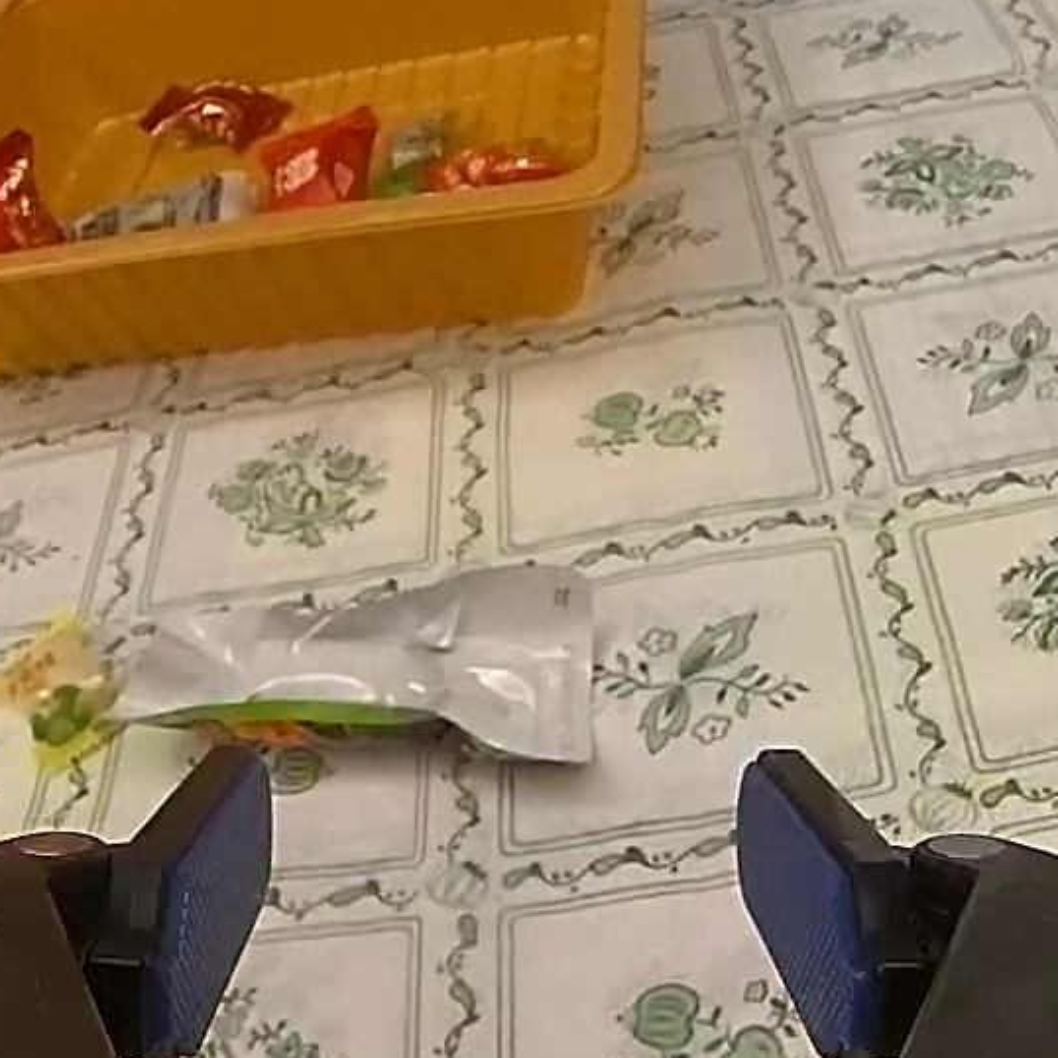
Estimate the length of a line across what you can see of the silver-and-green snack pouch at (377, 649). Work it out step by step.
Physical size ~ 10.6 cm
Edges: (148, 629), (593, 668)
Size in pixels = sqrt((593 - 148)**2 + (668 - 629)**2) = 447 px
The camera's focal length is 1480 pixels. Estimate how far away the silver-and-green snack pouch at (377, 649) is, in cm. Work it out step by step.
Depth = focal length * physical size / size in pixels = 1480 * 10.6 / 447 = 35.1 cm
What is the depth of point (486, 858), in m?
0.30
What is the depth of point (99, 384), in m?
0.47
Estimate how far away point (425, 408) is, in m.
0.42
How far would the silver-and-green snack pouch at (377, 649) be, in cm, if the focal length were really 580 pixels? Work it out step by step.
Depth = focal length * physical size / size in pixels = 580 * 10.6 / 447 = 13.8 cm
